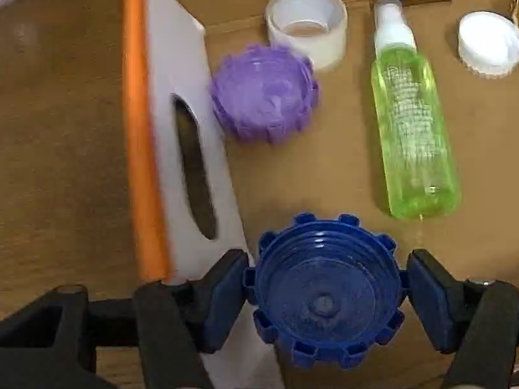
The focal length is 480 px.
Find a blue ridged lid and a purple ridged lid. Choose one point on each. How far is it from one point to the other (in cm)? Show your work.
Blue ridged lid: at (329, 289), depth ≈ 14.8 cm
Purple ridged lid: at (264, 94), depth ≈ 23.3 cm
Offset in the image plane ≈ 7.8 cm
Depth offset = 23.3 - 14.8 = 8.5 cm
Straight-line distance = sqrt(offset in the image plane^2 + depth offset^2) = sqrt(7.8^2 + 8.5^2) = 11.5 cm
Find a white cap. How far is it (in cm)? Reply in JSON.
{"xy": [491, 43], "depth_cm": 26.4}
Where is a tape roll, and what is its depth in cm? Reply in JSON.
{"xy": [306, 27], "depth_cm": 26.2}
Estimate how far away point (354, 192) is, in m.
0.227
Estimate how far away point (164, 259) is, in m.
0.135
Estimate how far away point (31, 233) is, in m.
0.209
